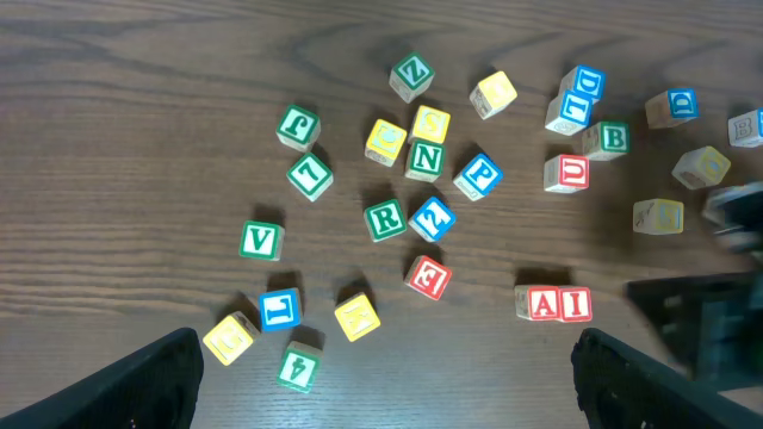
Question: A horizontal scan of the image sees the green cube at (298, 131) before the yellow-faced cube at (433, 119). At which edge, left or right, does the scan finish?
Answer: right

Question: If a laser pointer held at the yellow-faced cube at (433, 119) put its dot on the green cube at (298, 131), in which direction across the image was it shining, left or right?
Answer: left

